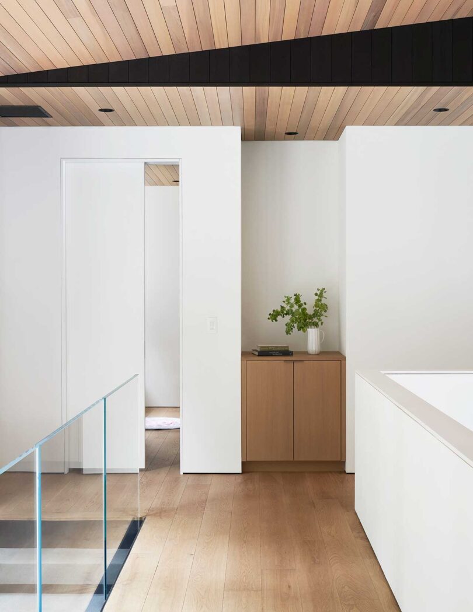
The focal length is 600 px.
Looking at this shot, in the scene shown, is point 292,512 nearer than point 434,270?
Yes

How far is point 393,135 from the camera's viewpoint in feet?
14.6

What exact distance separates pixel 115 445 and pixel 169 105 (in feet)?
7.43

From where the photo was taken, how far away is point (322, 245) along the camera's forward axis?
16.4 ft

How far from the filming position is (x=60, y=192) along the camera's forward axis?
442 centimetres

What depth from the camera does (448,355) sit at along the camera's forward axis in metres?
4.46

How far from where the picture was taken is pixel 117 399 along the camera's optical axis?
2.93m

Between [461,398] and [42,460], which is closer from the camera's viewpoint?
[42,460]

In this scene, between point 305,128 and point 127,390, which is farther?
point 305,128

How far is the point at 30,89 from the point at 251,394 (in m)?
2.55

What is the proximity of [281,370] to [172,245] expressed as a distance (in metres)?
2.70

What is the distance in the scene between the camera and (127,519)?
10.3 ft

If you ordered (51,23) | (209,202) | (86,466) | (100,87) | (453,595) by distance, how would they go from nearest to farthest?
(453,595) → (86,466) → (51,23) → (100,87) → (209,202)

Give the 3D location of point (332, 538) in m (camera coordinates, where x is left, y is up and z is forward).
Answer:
(-0.53, -1.28, 3.28)

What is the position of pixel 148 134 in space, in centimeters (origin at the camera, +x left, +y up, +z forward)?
(65, 127, 441)

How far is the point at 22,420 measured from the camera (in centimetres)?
445

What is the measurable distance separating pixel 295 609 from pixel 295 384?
2060 mm

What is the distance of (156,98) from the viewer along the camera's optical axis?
376cm

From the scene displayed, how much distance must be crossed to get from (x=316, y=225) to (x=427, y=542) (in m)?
3.32

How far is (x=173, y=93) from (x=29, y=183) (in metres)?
1.43

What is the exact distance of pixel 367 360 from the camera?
14.7ft

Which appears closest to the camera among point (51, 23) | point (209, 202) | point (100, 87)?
point (51, 23)

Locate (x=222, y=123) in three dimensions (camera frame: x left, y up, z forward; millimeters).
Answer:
(105, 1334, 4371)
